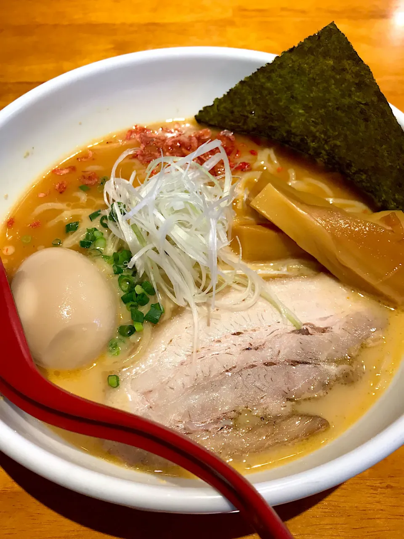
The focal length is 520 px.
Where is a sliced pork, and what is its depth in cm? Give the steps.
Position in the image: (250, 360)
Endpoints: (110, 404), (384, 313)
Apparent size = sqrt((384 - 110)^2 + (404 - 313)^2) = 289 px
Physical size: about 12.0 cm
Depth = focal length * physical size / apparent size = 520 * 12.0 / 289 = 21.6 cm
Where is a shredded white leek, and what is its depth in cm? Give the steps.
Position in the image: (183, 230)
Endpoints: (130, 150), (298, 324)
Apparent size = sqrt((298 - 130)^2 + (324 - 150)^2) = 242 px
Physical size: about 10.7 cm
Depth = focal length * physical size / apparent size = 520 * 10.7 / 242 = 23.0 cm
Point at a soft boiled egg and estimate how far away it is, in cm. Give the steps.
Position in the image: (64, 308)
Endpoints: (47, 249), (80, 367)
Apparent size = sqrt((80 - 47)^2 + (367 - 249)^2) = 123 px
Physical size: about 5.0 cm
Depth = focal length * physical size / apparent size = 520 * 5.0 / 123 = 21.1 cm
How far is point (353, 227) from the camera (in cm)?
22.8
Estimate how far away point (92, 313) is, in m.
0.211
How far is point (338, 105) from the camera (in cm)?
25.2
